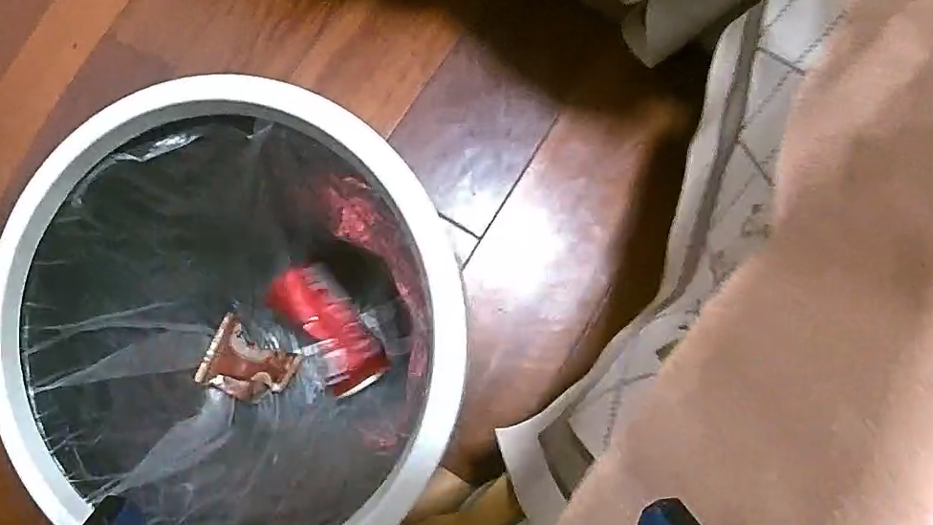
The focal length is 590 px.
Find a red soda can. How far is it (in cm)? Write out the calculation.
Position in the image: (329, 317)
Edges: (286, 270), (367, 382)
Size in the image = sqrt((367 - 286)**2 + (382 - 270)**2) = 138 px
Physical size ~ 10.5 cm
Distance = focal length * physical size / size in the image = 590 * 10.5 / 138 = 44.9 cm
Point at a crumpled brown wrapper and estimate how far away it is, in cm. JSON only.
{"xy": [248, 369], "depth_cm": 47.2}
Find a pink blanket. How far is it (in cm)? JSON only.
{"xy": [873, 307], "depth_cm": 11.2}
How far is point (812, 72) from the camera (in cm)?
18.6
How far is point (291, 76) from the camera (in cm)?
53.0
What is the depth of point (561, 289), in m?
0.505
